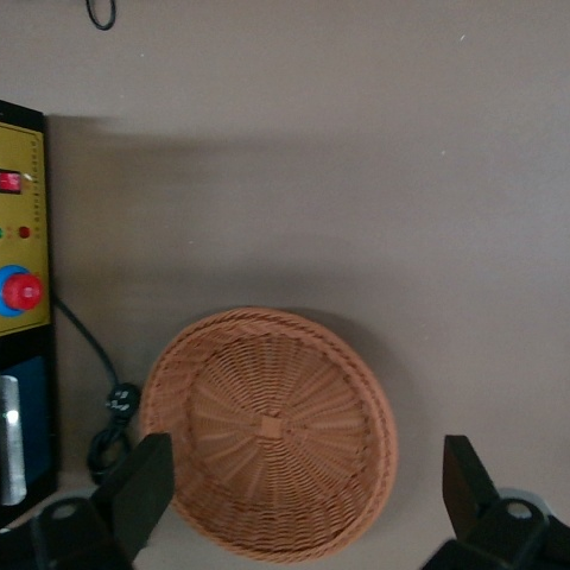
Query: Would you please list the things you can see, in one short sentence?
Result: I can see a round woven basket, a yellow and black control box with a red button, a black cable with a plug, and two black gripper fingers on a plain greyish surface.
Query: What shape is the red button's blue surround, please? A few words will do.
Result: Round, like a ring.
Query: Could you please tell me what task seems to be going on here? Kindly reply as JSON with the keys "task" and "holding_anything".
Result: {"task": "possibly getting ready to pick something up or place something down", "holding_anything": false}
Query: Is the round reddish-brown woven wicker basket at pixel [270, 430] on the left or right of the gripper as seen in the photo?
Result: left
